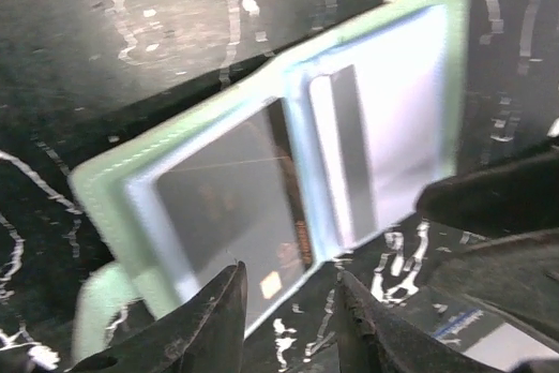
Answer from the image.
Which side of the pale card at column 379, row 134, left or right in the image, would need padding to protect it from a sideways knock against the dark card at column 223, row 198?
left
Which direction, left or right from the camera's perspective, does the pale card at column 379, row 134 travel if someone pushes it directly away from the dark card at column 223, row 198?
right
